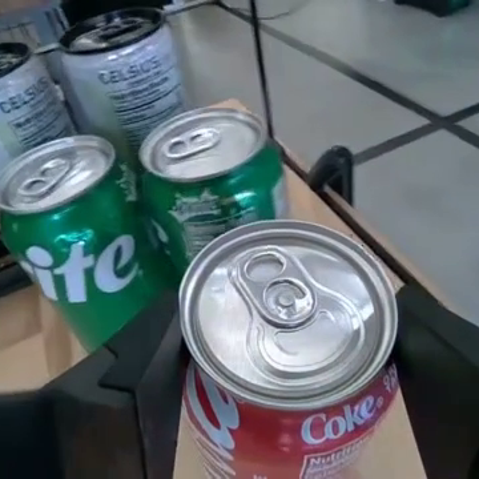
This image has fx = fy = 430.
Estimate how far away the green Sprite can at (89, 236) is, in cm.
19.0
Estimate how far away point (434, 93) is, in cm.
224.7
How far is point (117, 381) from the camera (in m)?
0.06
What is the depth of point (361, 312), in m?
0.10
